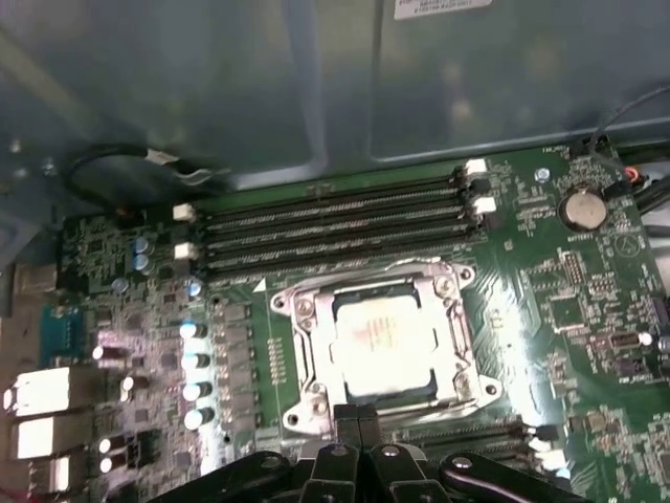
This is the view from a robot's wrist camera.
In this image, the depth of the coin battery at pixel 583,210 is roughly 20.8 centimetres.
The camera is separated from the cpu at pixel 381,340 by 19.5 centimetres.
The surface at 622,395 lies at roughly 19.2 centimetres from the camera.
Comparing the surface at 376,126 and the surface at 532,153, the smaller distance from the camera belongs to the surface at 376,126.
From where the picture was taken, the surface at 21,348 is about 18.5 centimetres away.
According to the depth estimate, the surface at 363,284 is 20.4 centimetres from the camera.
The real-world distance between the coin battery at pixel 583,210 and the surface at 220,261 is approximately 18.7 centimetres.
